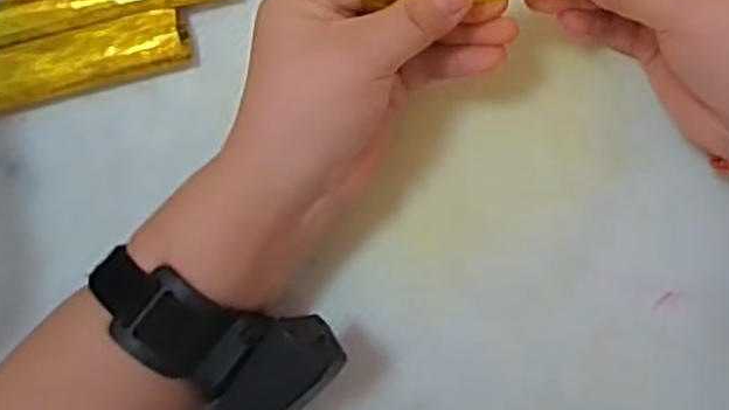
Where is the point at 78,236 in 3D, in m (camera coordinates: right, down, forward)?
(-0.146, 0.015, 0.475)

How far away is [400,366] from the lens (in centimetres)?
43.2

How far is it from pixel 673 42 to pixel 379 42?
0.128 meters

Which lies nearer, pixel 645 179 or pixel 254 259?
pixel 254 259

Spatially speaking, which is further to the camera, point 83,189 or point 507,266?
point 83,189

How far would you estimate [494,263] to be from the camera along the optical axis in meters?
0.425

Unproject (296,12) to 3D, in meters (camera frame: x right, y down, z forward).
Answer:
(-0.029, -0.083, 0.369)

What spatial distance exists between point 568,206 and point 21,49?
0.943 ft

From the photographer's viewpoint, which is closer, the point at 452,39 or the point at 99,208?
the point at 452,39

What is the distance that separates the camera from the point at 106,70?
0.455 m

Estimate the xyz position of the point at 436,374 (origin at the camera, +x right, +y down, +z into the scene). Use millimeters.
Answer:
(37, 83, 428)

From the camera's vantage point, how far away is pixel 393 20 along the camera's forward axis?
36.0 cm

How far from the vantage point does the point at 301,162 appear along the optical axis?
361 millimetres

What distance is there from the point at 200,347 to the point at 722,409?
251mm

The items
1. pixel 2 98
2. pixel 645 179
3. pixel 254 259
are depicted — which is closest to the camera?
pixel 254 259

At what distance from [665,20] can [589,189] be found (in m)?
0.100

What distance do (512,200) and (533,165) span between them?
0.068ft

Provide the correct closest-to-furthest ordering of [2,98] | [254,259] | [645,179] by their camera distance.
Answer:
[254,259], [645,179], [2,98]

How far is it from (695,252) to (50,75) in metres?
0.339

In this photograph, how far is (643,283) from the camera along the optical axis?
0.419 meters

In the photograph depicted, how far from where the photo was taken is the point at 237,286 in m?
0.382

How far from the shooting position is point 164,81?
0.462 meters

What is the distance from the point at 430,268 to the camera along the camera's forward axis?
432 millimetres
